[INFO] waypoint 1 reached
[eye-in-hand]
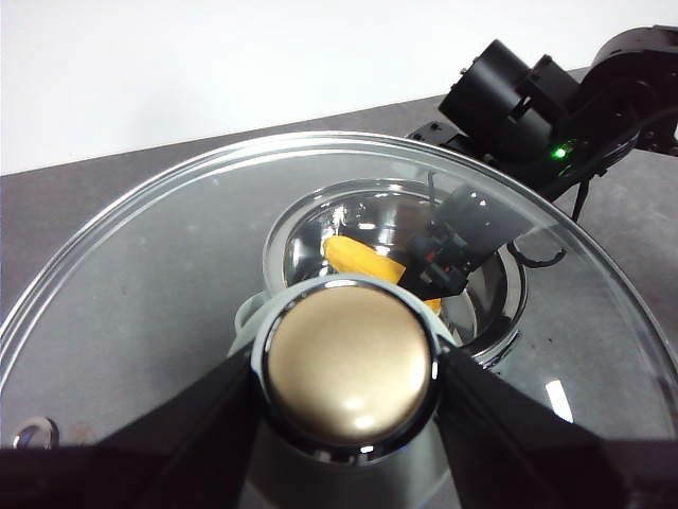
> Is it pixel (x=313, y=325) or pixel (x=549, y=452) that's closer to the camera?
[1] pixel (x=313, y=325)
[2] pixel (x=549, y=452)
2
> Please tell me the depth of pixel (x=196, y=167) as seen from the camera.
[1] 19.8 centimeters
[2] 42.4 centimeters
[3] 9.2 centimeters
1
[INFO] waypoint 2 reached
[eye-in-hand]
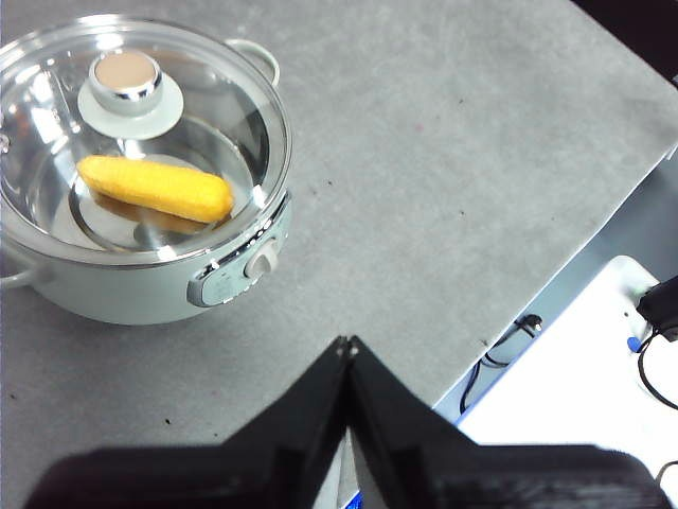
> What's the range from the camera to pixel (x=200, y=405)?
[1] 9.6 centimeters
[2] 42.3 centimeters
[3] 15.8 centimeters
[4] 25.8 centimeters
2
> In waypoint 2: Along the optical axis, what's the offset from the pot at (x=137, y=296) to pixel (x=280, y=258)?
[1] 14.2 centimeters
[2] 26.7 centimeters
1
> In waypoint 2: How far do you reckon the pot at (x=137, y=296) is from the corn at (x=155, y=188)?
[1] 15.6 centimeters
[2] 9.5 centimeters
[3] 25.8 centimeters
2
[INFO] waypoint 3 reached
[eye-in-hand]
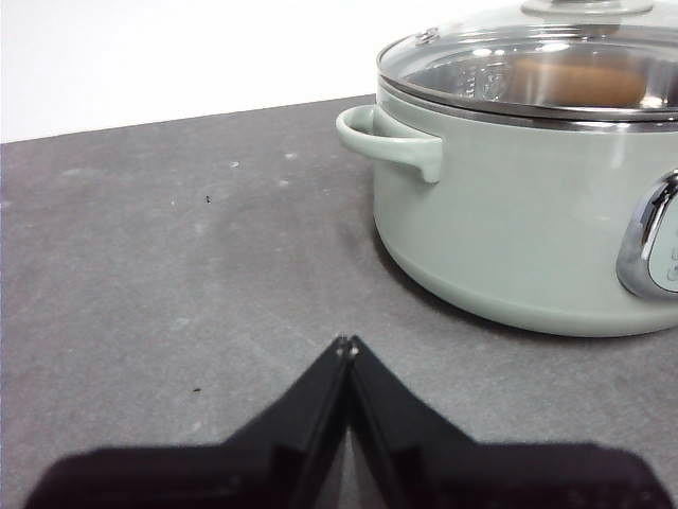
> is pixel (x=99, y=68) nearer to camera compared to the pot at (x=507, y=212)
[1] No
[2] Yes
1
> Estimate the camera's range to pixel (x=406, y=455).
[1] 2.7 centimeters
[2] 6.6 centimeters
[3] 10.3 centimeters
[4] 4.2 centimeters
2
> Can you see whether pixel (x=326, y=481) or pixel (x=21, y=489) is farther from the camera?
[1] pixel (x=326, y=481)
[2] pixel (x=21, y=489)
2
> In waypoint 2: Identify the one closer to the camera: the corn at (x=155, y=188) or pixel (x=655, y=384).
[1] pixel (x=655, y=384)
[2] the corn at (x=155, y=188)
2
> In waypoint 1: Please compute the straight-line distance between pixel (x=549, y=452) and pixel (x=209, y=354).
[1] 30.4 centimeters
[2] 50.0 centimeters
2
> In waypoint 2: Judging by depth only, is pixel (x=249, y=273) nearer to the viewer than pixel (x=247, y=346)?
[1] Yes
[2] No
1
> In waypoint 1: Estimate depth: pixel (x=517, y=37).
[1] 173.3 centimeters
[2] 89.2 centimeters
2
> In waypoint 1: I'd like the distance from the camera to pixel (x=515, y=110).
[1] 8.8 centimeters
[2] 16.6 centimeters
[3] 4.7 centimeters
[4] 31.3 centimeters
4
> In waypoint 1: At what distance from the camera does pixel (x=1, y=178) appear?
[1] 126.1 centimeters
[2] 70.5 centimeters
2
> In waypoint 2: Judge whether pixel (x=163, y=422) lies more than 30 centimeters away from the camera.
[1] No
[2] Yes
2
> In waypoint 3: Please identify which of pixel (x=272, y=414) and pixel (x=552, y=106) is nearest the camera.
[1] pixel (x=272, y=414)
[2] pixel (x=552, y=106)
1
